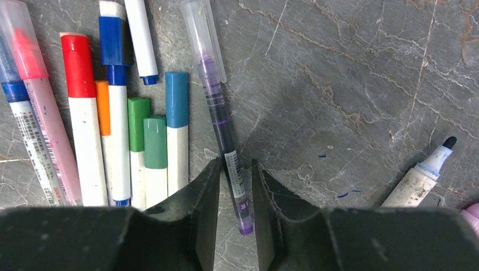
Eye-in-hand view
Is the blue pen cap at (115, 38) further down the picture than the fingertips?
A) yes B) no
B) no
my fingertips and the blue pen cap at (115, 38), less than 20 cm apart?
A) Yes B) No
A) Yes
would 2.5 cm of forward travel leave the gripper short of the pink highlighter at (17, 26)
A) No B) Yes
B) Yes
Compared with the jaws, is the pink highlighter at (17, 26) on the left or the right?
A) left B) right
A) left
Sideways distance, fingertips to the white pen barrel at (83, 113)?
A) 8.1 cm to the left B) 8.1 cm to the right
A) 8.1 cm to the left
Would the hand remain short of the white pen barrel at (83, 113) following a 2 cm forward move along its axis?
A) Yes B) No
B) No
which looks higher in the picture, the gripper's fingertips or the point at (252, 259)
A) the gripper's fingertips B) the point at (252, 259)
A) the gripper's fingertips
